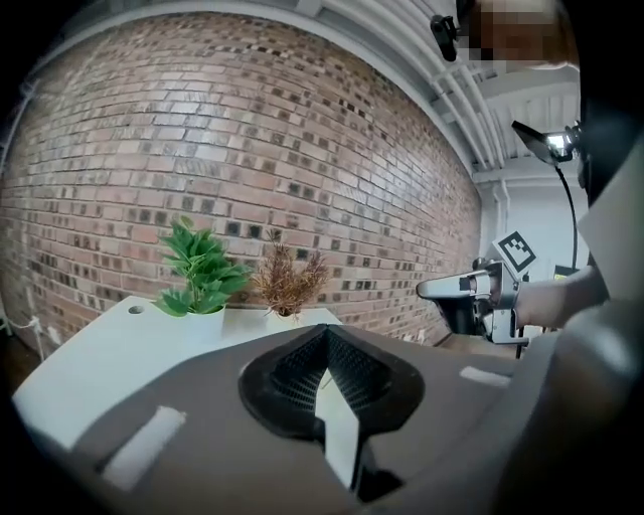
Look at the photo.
depth reading for pixel (344, 269): 69 cm
pixel (441, 174) distance from viewpoint: 105 cm
3D distance between pixel (287, 301) and pixel (237, 146): 55 cm
distance from camera to pixel (248, 360): 6 cm
camera-to-pixel (237, 146) distance: 42 cm
